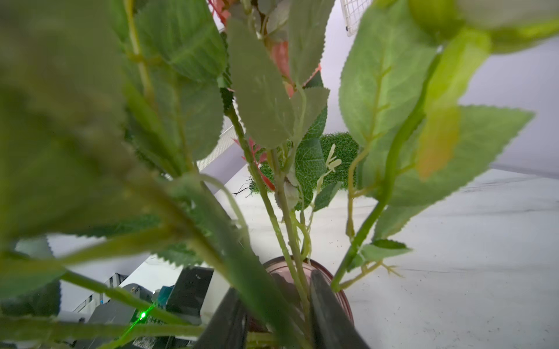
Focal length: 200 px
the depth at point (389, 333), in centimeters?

27.8 centimeters

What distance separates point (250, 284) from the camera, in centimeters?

7.2 centimeters

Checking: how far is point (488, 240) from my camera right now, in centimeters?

31.1 centimeters

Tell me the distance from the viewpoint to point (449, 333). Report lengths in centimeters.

25.6 centimeters

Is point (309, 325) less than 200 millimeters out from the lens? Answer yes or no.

yes

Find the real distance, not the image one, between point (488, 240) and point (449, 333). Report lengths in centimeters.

15.6 centimeters

